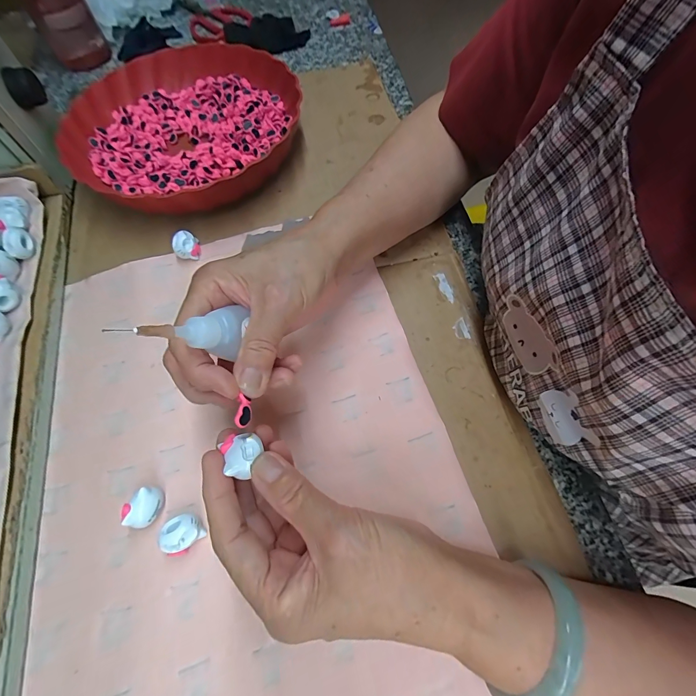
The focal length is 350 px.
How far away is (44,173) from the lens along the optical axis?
33.8cm

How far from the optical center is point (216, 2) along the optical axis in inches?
22.33

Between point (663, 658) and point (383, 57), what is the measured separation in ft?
2.125

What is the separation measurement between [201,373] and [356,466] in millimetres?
127

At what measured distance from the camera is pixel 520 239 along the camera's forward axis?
0.701 feet

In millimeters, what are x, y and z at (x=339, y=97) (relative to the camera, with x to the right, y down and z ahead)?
(-11, -317, 444)

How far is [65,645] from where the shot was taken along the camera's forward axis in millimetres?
214

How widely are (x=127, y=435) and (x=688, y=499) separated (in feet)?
1.105

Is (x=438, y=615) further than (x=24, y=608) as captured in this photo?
No

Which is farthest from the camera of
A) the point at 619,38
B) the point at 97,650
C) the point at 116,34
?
the point at 116,34

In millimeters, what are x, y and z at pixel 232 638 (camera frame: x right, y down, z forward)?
(-69, 175, 211)

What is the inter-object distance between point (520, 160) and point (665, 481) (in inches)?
7.31

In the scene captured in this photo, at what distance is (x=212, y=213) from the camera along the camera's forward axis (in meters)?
0.354

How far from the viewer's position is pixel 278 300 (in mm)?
196

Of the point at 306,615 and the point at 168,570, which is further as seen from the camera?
the point at 168,570

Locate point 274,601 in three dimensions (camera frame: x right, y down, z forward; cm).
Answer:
(-3.1, 10.9, 15.0)

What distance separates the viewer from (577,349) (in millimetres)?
174

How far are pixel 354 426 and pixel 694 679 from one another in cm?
20.4

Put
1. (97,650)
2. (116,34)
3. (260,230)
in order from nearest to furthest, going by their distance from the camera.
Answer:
(97,650) → (260,230) → (116,34)

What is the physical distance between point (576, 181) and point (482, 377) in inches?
5.75

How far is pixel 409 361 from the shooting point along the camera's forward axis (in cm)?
28.2

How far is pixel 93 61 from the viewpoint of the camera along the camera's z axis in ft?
1.716

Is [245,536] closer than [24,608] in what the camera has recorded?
Yes
